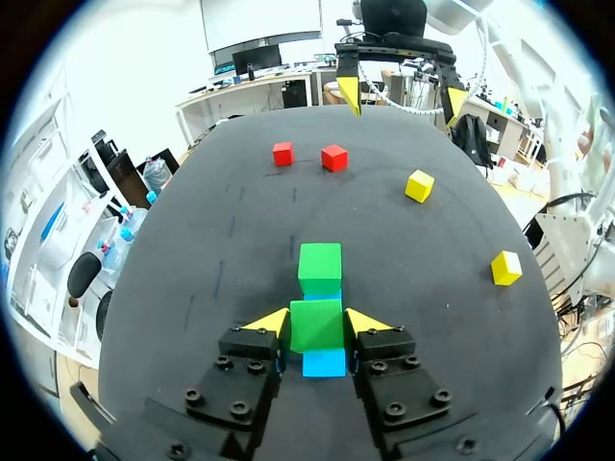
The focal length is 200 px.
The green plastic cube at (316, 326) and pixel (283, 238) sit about 145 mm from each other.
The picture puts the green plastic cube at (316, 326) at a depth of 104 mm.
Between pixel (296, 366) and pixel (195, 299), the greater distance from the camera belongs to pixel (195, 299).
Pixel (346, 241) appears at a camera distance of 228 mm.
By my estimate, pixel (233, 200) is 289 mm from the camera.
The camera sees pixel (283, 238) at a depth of 236 mm.
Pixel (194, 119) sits 2247 mm from the camera.
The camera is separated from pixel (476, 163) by 1287 mm.
